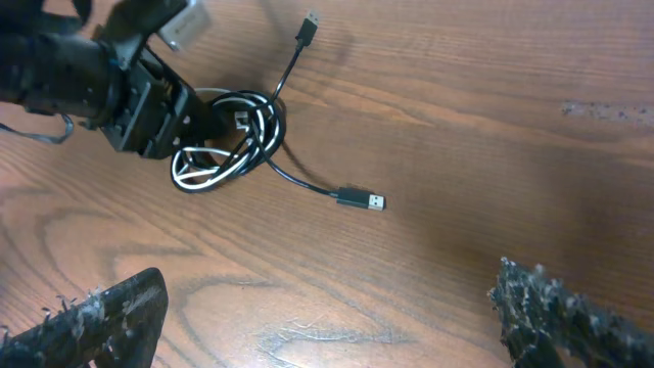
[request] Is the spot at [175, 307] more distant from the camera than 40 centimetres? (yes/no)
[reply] No.
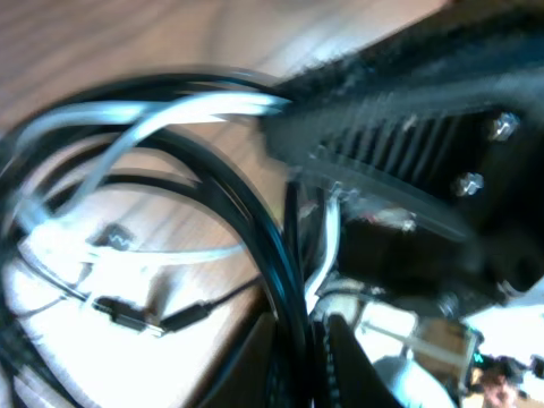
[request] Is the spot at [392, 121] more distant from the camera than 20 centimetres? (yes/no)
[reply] No.
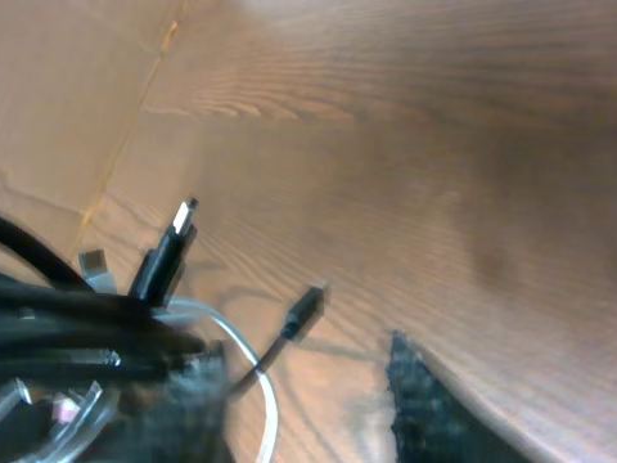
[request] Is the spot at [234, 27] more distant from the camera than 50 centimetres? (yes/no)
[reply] Yes.
